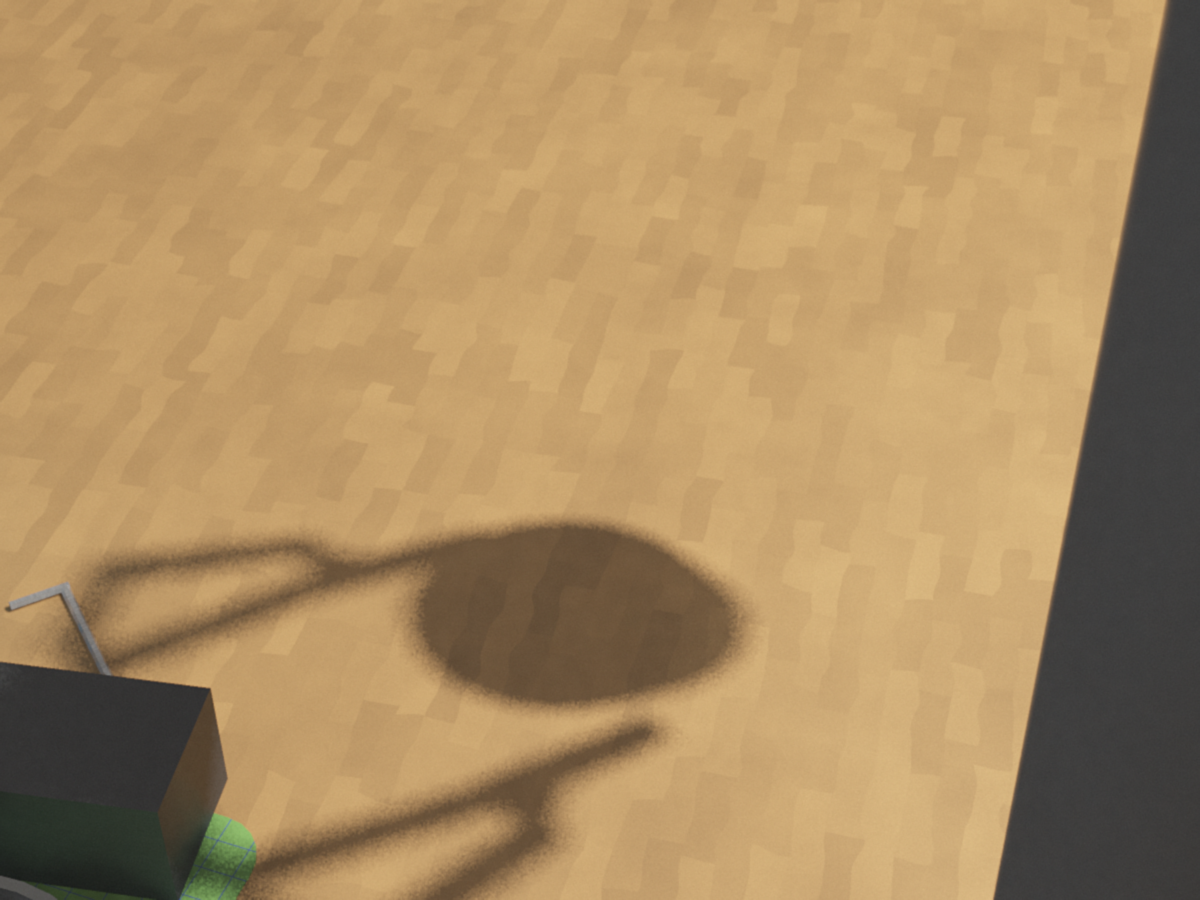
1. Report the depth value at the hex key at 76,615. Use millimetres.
677 mm or so.
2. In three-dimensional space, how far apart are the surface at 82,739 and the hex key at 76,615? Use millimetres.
Somewhere around 102 mm.
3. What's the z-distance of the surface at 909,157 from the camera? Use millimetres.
It's roughly 900 mm from the lens.
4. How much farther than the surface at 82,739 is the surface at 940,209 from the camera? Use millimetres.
It's 285 mm deeper.
